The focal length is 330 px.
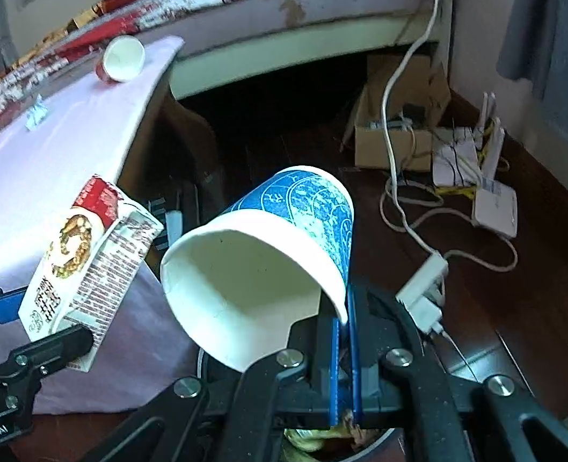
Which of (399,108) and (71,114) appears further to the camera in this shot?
(399,108)

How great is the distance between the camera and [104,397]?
468 millimetres

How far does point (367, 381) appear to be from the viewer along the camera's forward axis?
2.88 inches

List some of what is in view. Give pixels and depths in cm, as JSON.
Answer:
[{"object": "cardboard box", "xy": [400, 116], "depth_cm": 89.1}, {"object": "carton", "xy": [88, 261], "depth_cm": 15.2}]

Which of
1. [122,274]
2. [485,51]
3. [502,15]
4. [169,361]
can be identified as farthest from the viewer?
[485,51]

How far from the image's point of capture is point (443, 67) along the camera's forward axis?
2.681ft

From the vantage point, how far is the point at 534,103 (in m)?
0.568

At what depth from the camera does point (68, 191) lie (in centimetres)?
25.8

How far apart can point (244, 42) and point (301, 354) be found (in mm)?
784

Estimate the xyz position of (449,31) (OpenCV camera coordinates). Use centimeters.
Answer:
(46.2, -58.2, 74.3)

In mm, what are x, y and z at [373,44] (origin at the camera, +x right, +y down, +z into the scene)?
(228, -501, 763)

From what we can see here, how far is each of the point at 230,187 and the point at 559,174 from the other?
854mm

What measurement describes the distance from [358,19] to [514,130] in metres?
0.503

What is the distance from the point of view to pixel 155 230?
0.580ft

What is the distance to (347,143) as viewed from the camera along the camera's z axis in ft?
2.862

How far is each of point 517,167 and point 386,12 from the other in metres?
0.535

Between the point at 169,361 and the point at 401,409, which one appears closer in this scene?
the point at 401,409

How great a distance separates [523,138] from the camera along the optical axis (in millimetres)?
651
